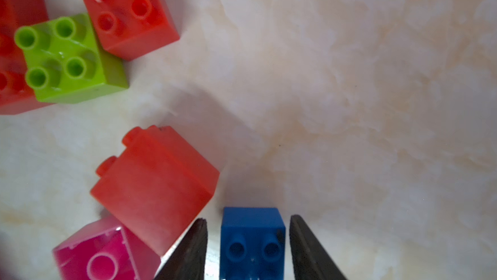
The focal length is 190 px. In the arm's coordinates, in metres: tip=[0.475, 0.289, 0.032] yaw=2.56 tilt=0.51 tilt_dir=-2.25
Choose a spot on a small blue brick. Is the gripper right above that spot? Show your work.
Small blue brick: pixel (252, 249)
Where the gripper would land: (249, 228)
Gap right in the picture ≈ 0.001 m
Gap up in the picture ≈ -0.005 m
Picture right, in the arm's axes = (cos(yaw), sin(yaw)) = (cos(2.56), sin(2.56)) = (-0.836, 0.549)
Picture up, in the arm's axes = (-sin(yaw), cos(yaw)) = (-0.549, -0.836)
Move = gap right × picture right + gap up × picture up = 0.001 × (-0.836, 0.549) + (-0.005) × (-0.549, -0.836) = (0.002, 0.005) m
Goal = tip + move = (0.475, 0.289) + (0.002, 0.005) = (0.477, 0.294) m
Length of the move = √(0.002² + 0.005²) = 0.005 m
Lined up (within 0.02 m)? 0.005 < 0.02, so yes
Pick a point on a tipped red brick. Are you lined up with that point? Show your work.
Tipped red brick: pixel (157, 186)
Where the gripper would land: (249, 228)
Gap right in the picture ≈ -0.041 m
Gap up in the picture ≈ 0.024 m
Picture right, in the arm's axes = (cos(yaw), sin(yaw)) = (cos(2.56), sin(2.56)) = (-0.836, 0.549)
Picture up, in the arm's axes = (-sin(yaw), cos(yaw)) = (-0.549, -0.836)
Move = gap right × picture right + gap up × picture up = -0.041 × (-0.836, 0.549) + 0.024 × (-0.549, -0.836) = (0.021, -0.043) m
Goal = tip + move = (0.475, 0.289) + (0.021, -0.043) = (0.496, 0.246) m
Length of the move = √(0.021² + (-0.043)²) = 0.048 m
Lined up (within 0.02 m)? 0.048 ≥ 0.02, so no
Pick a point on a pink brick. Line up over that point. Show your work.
Pink brick: pixel (101, 262)
Where the gripper would land: (249, 228)
Gap right in the picture ≈ -0.071 m
Gap up in the picture ≈ -0.013 m
Picture right, in the arm's axes = (cos(yaw), sin(yaw)) = (cos(2.56), sin(2.56)) = (-0.836, 0.549)
Picture up, in the arm's axes = (-sin(yaw), cos(yaw)) = (-0.549, -0.836)
Move = gap right × picture right + gap up × picture up = -0.071 × (-0.836, 0.549) + (-0.013) × (-0.549, -0.836) = (0.066, -0.028) m
Goal = tip + move = (0.475, 0.289) + (0.066, -0.028) = (0.541, 0.261) m
Length of the move = √(0.066² + (-0.028)²) = 0.072 m
Lined up to begin with (within 0.02 m)? 0.072 ≥ 0.02, so no
